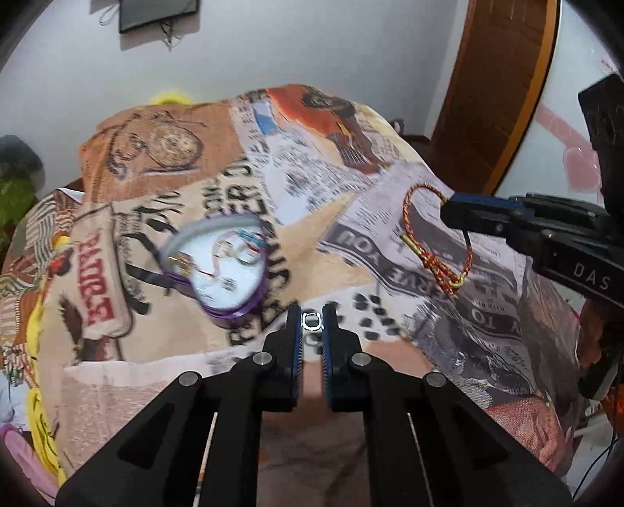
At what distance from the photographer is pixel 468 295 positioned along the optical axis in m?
0.19

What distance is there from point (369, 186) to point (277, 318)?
0.666 ft

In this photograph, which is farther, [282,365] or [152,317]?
[152,317]

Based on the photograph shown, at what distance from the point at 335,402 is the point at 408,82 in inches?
81.23

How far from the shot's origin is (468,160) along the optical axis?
1578 mm

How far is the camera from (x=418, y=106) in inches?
64.88

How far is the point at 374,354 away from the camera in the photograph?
146mm

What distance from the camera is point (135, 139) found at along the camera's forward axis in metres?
0.36

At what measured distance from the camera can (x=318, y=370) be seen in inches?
5.28

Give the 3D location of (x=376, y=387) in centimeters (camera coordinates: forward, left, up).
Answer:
(6.5, -2.0, -4.1)

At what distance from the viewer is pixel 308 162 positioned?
33.4 cm

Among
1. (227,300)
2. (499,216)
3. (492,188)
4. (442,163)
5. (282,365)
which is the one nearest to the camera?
(282,365)

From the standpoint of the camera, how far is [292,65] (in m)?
1.07

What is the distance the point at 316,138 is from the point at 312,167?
15.4 centimetres

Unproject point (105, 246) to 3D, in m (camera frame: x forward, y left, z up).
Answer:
(0.198, 0.233, 0.008)

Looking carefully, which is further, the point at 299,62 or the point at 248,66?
the point at 299,62

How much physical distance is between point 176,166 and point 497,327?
1.783 ft

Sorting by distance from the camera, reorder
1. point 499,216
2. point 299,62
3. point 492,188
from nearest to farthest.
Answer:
point 499,216, point 492,188, point 299,62

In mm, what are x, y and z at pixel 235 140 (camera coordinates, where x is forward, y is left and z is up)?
(504, 179, 264)

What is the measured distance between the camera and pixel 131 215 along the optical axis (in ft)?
0.84

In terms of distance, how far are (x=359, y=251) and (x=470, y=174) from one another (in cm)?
199.9

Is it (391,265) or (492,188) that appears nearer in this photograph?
(391,265)

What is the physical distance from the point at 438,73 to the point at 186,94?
191.1cm
